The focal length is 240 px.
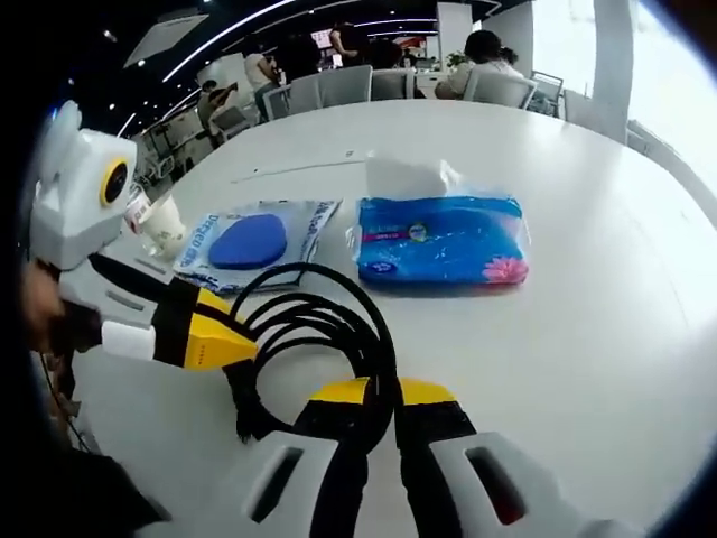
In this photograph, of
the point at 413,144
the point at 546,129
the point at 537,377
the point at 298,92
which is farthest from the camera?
the point at 298,92

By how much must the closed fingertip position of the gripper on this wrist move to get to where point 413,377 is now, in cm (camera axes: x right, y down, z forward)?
(1.3, 1.2, 1.6)

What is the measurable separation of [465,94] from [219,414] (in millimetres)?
1465

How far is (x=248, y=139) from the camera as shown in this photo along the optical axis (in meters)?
0.692

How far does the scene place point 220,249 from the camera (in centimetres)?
23.8

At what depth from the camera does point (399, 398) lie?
89mm

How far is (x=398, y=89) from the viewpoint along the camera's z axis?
3.186 feet

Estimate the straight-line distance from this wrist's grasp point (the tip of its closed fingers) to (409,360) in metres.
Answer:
0.027

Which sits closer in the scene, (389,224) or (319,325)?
(319,325)

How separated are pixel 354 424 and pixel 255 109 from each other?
10.952ft

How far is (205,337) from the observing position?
104 mm

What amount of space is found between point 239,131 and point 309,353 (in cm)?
335.2

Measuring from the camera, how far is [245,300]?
0.201m

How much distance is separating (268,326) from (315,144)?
0.451 m

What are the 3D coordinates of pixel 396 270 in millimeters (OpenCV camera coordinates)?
(15, -3, 176)

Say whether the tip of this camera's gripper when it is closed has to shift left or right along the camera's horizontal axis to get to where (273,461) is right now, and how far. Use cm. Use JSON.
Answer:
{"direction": "left", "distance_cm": 4.1}

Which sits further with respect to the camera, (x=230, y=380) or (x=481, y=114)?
(x=481, y=114)

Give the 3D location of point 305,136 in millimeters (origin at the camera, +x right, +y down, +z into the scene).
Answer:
(-186, -361, 524)

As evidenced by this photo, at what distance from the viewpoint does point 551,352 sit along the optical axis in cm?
13.5

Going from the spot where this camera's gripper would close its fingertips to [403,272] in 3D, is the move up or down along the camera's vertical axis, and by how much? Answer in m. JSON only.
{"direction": "up", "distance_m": 0.056}

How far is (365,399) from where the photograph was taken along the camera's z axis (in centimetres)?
8.9

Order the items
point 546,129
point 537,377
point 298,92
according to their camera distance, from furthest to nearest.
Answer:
1. point 298,92
2. point 546,129
3. point 537,377

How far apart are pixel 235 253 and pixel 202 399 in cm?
15.7

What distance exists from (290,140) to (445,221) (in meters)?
0.547

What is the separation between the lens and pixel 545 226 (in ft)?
0.709

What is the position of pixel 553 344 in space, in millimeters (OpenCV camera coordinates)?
(136, 54, 139)
